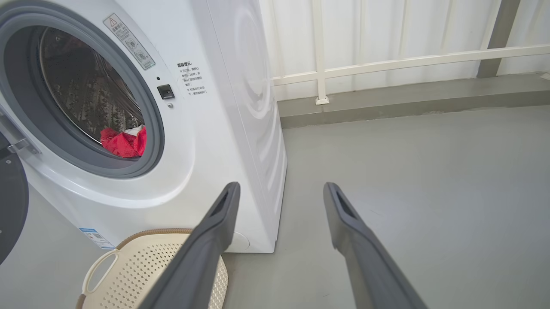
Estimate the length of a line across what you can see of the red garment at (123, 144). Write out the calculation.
True size: about 6.1 cm
Edge pixels: (123, 132), (123, 157)
Size in pixels = 157 - 132 = 25 px
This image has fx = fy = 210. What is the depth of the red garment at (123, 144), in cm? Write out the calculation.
Depth = focal length * true size / size in pixels = 210 * 6.1 / 25 = 51.2 cm
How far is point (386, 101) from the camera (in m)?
1.087
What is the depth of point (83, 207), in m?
0.550
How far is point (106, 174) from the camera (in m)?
0.484
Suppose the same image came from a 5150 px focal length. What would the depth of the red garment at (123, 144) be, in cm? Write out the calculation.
Depth = focal length * true size / size in pixels = 5150 * 6.1 / 25 = 1256.6 cm
